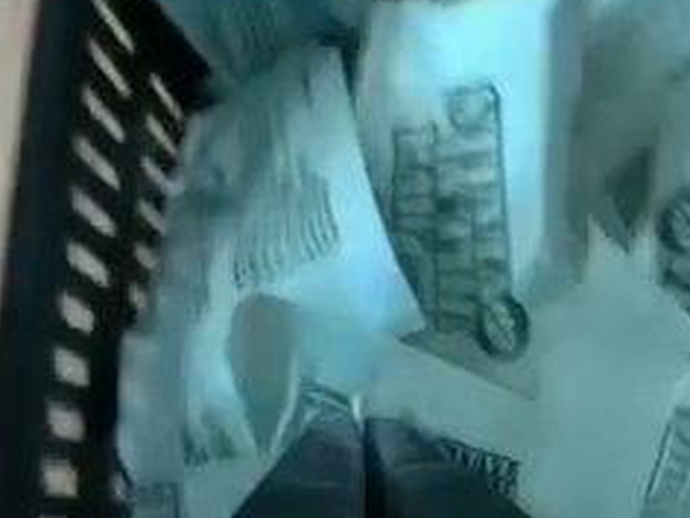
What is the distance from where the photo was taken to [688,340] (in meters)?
0.112

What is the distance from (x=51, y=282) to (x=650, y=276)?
0.237 feet

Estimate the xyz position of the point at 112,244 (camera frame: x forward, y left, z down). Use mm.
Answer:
(123, 31, -2)

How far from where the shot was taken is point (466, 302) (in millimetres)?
111

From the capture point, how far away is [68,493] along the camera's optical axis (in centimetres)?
11.1

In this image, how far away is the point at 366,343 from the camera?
0.108 meters

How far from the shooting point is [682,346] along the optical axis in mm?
111

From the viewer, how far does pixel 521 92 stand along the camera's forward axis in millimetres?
112

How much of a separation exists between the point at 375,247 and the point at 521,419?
0.083ft

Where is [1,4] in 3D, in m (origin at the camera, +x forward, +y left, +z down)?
(0.177, 0.065, -0.048)

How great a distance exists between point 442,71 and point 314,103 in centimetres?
1.6

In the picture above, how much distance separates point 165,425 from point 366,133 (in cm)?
4.4

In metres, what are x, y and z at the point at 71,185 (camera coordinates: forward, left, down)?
(0.115, 0.034, -0.009)

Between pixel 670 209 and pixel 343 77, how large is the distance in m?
0.044

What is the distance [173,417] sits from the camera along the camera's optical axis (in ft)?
0.373

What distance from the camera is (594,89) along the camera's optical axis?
0.400ft

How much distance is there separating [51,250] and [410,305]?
0.139ft

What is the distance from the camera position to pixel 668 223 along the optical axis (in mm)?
122
